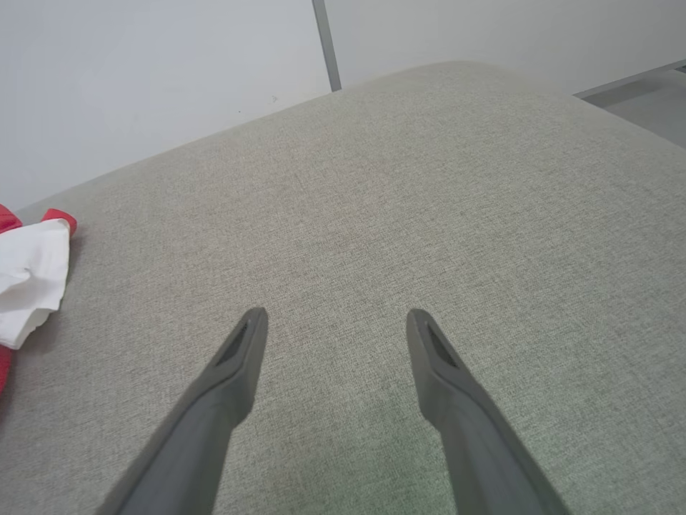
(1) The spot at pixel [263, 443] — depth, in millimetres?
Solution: about 157 mm
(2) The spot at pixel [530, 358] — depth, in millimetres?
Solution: about 159 mm
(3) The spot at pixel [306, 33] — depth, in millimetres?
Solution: about 547 mm
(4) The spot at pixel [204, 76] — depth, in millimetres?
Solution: about 537 mm
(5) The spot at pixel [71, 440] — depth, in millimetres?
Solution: about 171 mm
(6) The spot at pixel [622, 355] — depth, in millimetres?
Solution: about 153 mm
